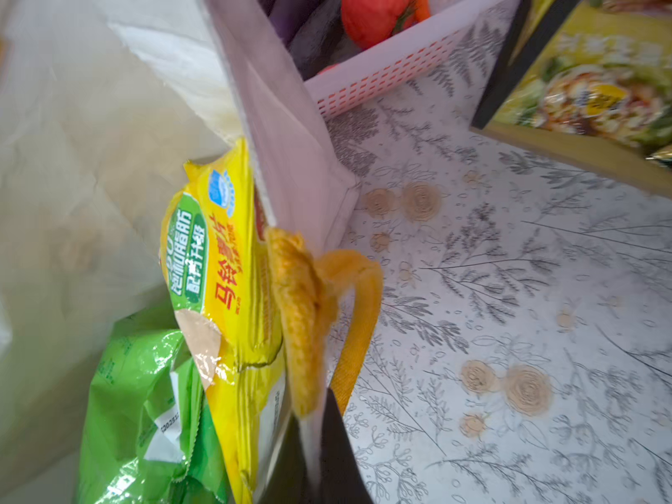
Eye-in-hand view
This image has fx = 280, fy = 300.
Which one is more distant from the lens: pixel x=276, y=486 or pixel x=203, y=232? Pixel x=203, y=232
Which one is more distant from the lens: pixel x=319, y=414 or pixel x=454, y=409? Pixel x=454, y=409
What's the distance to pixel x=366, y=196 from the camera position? 298 mm
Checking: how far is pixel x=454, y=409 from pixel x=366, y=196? 204 mm
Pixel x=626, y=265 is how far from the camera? 267 mm
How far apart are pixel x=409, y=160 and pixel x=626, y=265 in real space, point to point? 206 mm
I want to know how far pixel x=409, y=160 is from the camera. 298 mm
